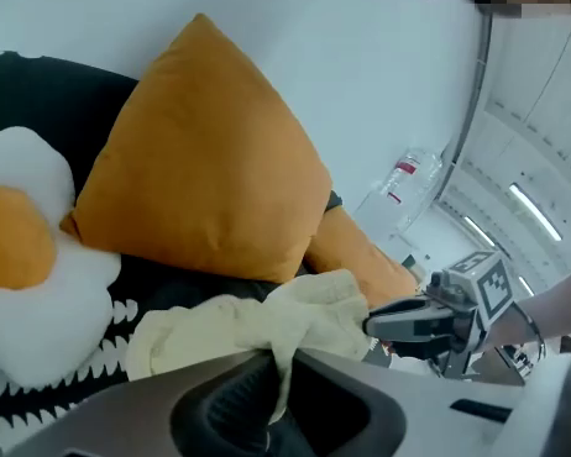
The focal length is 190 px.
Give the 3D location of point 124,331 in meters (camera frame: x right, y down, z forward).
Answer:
(-0.220, 0.132, 0.178)

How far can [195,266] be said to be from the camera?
310 mm

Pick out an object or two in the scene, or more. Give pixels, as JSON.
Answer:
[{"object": "cloth", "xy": [257, 327]}]

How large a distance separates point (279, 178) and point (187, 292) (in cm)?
28.0

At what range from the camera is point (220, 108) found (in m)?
0.254

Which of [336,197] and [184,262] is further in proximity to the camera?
[336,197]

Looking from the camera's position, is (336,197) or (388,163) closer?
(336,197)

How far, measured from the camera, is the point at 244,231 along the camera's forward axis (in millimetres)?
337

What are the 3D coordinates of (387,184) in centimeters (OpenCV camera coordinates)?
(75.6, -34.4, 130.7)

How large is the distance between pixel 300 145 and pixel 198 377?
1.382ft

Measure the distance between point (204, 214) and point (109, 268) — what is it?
174 mm

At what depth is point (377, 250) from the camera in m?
0.736

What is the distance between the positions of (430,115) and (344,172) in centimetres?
108.0

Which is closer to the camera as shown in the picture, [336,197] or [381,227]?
[336,197]

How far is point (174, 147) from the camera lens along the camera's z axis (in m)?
0.226

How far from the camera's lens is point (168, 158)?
0.224 m

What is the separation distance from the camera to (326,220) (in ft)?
2.478

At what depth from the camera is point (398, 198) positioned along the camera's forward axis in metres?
1.258
